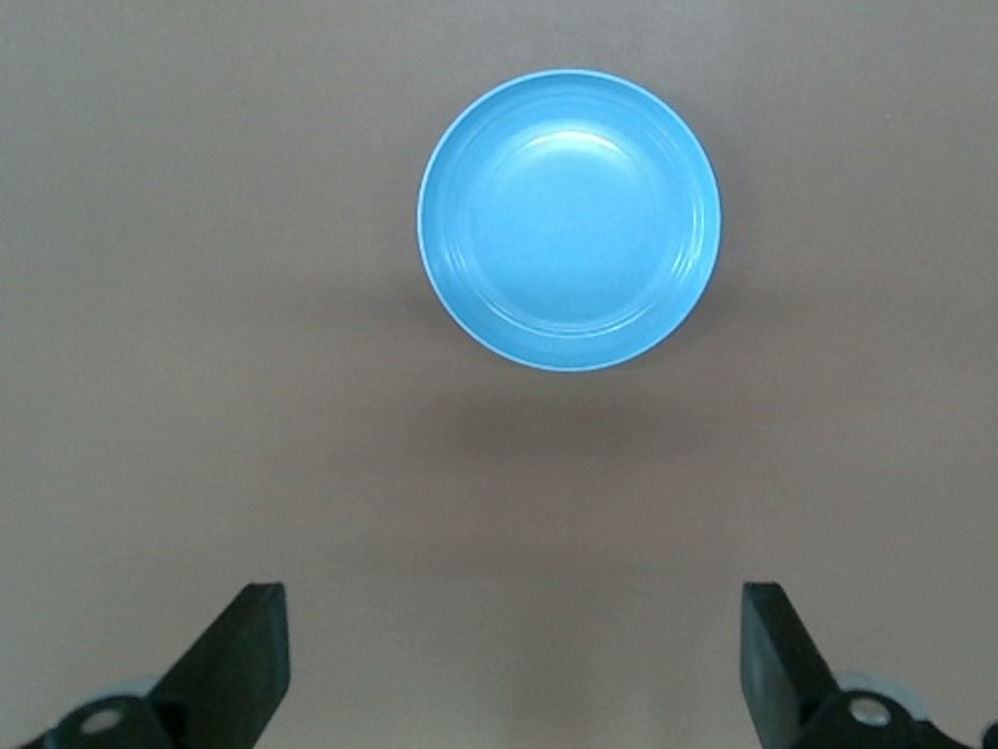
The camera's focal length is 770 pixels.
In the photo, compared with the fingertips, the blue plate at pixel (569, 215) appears higher.
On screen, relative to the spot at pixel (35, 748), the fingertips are higher.
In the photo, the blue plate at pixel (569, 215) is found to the right of the gripper.
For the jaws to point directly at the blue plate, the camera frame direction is up.
